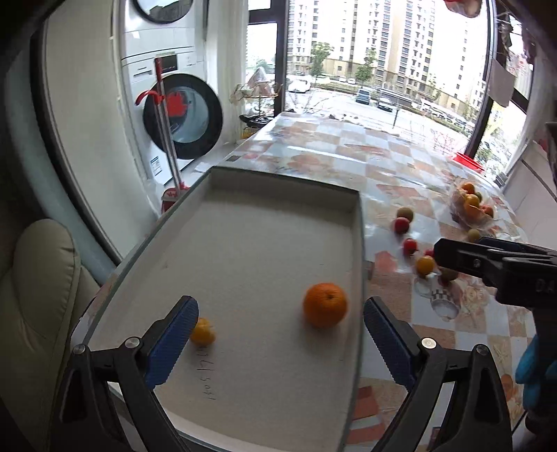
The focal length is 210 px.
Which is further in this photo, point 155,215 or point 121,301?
point 155,215

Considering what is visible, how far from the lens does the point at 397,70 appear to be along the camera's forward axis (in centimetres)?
207.6

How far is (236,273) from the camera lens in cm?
20.7

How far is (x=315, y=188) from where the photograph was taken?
0.891 feet

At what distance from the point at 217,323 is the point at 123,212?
0.779m

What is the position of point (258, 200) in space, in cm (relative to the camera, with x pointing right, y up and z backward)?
(-2.9, 5.0, -28.6)

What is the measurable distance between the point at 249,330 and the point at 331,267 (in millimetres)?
105

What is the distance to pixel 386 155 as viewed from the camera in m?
0.433

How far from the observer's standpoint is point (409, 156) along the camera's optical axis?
446mm

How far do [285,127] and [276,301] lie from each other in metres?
0.466

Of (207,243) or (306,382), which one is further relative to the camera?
(207,243)

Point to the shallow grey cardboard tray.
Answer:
(285, 181)

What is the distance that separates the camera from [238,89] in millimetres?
1203

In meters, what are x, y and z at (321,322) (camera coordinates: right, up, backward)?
(0.031, -0.065, -0.155)

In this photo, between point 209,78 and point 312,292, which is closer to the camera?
point 312,292

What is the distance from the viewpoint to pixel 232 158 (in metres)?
0.379

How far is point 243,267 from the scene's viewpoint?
0.694 feet

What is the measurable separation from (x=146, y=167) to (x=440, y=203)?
134.4 centimetres
